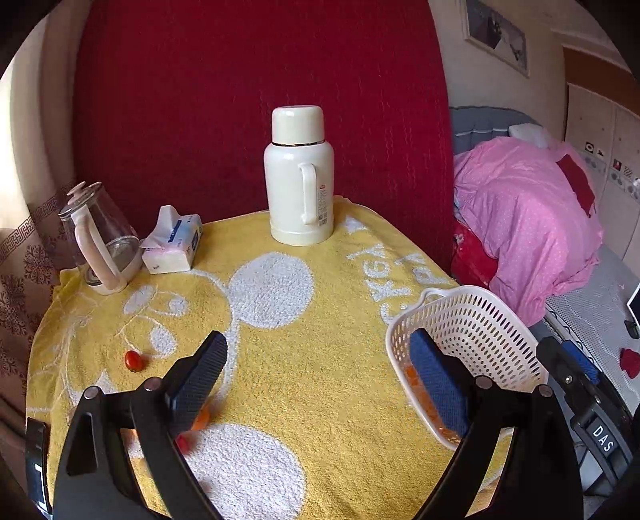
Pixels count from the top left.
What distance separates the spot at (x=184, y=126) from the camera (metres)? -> Around 0.717 m.
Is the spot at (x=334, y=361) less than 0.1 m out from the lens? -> No.
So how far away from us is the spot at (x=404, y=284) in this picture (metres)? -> Around 0.363 m.
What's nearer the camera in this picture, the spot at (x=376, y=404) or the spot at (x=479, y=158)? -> The spot at (x=376, y=404).
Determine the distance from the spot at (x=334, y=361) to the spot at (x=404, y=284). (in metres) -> Around 0.167 m.
